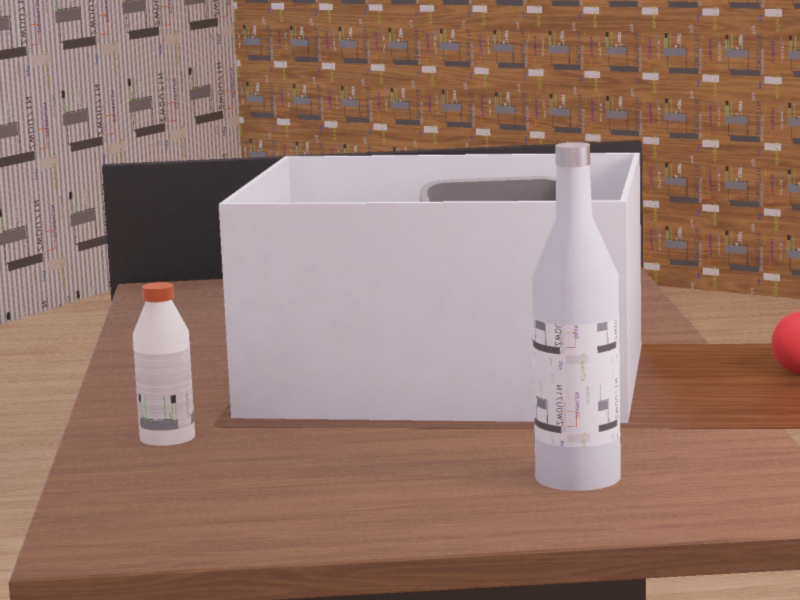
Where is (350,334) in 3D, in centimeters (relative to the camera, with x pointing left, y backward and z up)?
(4.9, -194.5, -3.4)

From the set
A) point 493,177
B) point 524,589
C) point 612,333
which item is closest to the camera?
point 612,333

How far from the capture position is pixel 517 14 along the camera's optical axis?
559.2 centimetres

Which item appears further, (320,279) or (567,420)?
(320,279)

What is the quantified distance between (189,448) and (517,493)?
35.0 centimetres

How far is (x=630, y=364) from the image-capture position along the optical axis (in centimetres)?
196.5

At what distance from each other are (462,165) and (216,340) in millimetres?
367

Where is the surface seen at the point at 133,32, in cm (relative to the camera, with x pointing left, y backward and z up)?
(77.8, -572.4, 78.1)

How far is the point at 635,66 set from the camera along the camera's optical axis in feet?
17.815

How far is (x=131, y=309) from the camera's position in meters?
2.482

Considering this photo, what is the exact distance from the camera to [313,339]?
1952 mm

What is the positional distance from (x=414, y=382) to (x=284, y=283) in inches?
6.38

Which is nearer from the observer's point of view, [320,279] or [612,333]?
[612,333]

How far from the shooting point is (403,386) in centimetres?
194.8

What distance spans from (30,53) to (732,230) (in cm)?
198.4

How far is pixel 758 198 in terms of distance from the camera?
5318 mm

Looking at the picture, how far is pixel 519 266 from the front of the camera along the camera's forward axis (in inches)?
74.85
